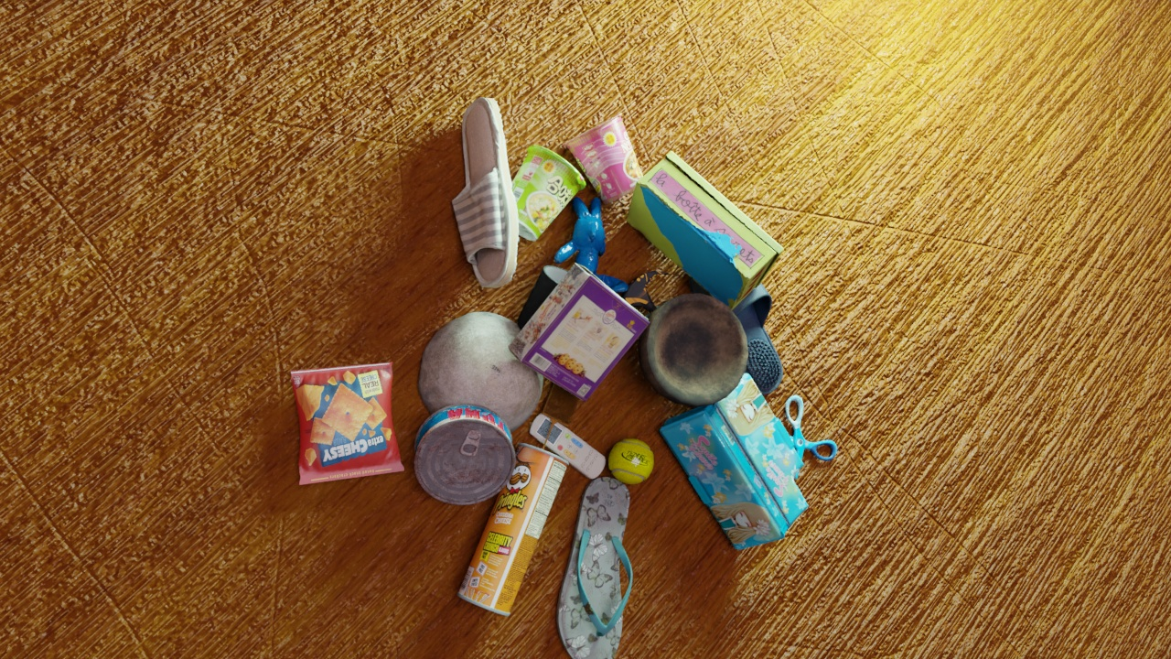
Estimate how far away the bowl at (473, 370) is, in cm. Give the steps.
Edges: (418, 377), (543, 377)
True span ~ 17.0 cm
Span in the image = 543 - 418 = 125 px
Focal length ~ 840 px
Distance = focal length * true span / span in the image = 840 * 17.0 / 125 = 114.2 cm
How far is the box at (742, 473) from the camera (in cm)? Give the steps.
Edges: (702, 406), (781, 538)
True span ~ 22.9 cm
Span in the image = sqrt((781 - 702)**2 + (538 - 406)**2) = 154 px
Distance = focal length * true span / span in the image = 840 * 22.9 / 154 = 124.9 cm
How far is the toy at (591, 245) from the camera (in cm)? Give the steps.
Edges: (593, 199), (624, 293)
True span ~ 14.5 cm
Span in the image = sqrt((624 - 593)**2 + (293 - 199)**2) = 99 px
Distance = focal length * true span / span in the image = 840 * 14.5 / 99 = 123.0 cm
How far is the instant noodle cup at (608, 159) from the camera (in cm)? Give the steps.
Edges: (591, 128), (625, 195)
True span ~ 11.2 cm
Span in the image = sqrt((625 - 591)**2 + (195 - 128)**2) = 75 px
Distance = focal length * true span / span in the image = 840 * 11.2 / 75 = 125.4 cm
